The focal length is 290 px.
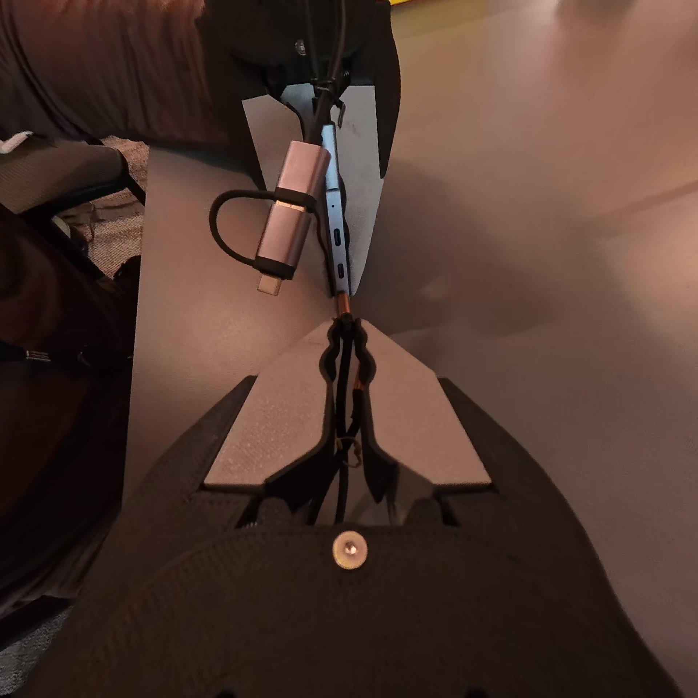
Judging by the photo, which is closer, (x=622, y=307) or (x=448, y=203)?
(x=622, y=307)

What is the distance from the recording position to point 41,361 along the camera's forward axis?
24.9 cm

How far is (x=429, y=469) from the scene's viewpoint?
67mm

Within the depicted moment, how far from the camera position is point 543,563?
0.052 metres

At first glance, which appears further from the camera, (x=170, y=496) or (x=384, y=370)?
(x=384, y=370)

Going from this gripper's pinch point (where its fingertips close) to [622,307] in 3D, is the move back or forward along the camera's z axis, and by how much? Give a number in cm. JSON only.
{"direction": "forward", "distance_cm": 3.2}

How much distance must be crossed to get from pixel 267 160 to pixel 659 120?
1.016 ft

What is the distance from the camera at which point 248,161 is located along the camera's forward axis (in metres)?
0.145

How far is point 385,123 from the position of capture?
148 millimetres

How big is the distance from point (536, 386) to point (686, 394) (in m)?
0.080

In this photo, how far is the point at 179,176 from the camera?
256 mm

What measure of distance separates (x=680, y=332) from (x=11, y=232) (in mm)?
529

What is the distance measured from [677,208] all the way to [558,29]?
0.718 ft

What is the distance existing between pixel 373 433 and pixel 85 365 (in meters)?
0.326

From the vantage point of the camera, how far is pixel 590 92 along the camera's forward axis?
0.809 ft

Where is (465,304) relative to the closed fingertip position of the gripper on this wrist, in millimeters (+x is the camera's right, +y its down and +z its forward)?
(78, -15, 42)

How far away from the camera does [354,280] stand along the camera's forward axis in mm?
174

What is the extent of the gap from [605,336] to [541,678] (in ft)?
0.657

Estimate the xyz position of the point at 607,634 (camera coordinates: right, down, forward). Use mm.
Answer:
(39, 43, 44)

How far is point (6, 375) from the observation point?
0.232m

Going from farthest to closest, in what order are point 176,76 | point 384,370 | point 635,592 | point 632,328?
point 176,76 > point 632,328 > point 635,592 > point 384,370

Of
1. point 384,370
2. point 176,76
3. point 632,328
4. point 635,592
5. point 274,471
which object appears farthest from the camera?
point 176,76

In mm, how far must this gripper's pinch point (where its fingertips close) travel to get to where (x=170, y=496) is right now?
109

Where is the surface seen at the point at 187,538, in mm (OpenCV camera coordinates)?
(-30, 35, 55)

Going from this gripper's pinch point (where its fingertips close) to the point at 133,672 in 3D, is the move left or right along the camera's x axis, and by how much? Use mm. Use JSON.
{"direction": "left", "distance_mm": 27}

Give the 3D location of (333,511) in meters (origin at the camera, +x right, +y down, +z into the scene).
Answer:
(-0.008, 0.089, 0.161)

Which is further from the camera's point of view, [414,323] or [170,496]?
[414,323]
